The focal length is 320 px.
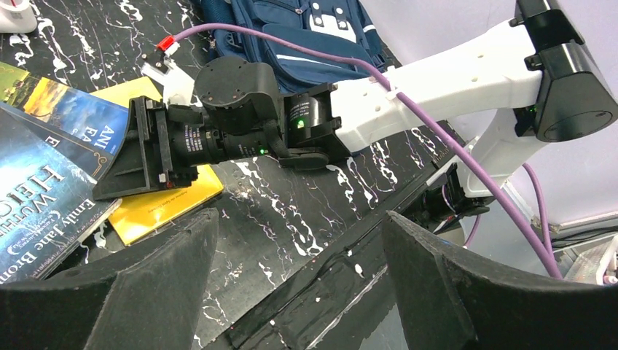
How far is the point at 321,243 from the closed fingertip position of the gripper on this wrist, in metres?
0.378

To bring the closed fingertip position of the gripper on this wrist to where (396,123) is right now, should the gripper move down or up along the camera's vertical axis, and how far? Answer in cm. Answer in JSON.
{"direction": "up", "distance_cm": 7.1}

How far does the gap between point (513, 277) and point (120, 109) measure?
0.485 meters

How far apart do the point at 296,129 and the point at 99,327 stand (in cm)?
28.1

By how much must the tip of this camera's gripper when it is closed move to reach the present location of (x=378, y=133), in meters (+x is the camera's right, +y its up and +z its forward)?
(0.078, 0.062, 0.168)

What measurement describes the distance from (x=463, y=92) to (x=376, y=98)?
0.245 ft

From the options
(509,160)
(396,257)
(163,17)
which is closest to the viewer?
(396,257)

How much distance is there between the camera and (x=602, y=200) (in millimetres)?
669

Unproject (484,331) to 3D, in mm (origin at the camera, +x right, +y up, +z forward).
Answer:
(38, -32, 66)

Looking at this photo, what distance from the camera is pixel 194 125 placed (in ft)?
1.138

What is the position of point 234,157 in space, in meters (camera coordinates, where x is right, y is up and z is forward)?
(-0.077, 0.023, 0.352)

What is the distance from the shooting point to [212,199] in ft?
1.541

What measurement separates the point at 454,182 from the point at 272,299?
0.362 metres

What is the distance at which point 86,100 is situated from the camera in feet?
1.381

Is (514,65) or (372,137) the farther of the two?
(372,137)

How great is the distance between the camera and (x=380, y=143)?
66.1 centimetres

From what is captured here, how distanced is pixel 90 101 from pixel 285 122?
28.5cm

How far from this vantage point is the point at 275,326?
1.440 ft

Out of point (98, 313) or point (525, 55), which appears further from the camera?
point (525, 55)

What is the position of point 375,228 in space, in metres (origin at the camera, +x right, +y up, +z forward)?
(0.132, -0.092, 0.574)

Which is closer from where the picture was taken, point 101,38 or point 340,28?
point 101,38

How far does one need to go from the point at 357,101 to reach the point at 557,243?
2.418ft

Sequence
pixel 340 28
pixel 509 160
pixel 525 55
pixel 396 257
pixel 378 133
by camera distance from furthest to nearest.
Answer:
pixel 340 28 > pixel 509 160 > pixel 378 133 > pixel 525 55 > pixel 396 257

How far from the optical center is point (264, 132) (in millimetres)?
315

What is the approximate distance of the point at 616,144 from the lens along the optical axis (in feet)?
2.009

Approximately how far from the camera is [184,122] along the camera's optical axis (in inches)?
13.74

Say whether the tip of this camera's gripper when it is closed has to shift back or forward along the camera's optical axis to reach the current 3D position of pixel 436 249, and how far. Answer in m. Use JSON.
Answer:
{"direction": "back", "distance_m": 0.057}
